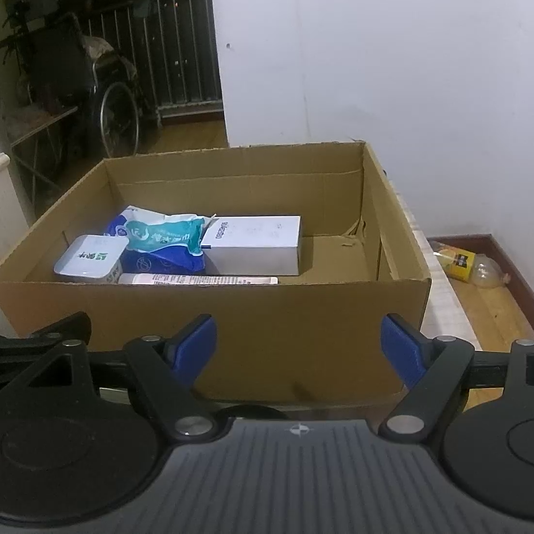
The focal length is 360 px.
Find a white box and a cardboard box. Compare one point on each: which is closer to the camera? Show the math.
White box: pixel (239, 245), depth ~ 34.5 cm
Cardboard box: pixel (301, 339), depth ~ 19.5 cm
Compare the depths: 19.5 < 34.5
Closer: cardboard box
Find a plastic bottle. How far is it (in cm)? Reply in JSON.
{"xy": [463, 265], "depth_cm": 106.5}
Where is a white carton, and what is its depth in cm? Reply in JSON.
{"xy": [90, 258], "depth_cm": 28.7}
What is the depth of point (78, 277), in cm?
26.8
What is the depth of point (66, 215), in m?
0.292
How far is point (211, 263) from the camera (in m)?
0.352
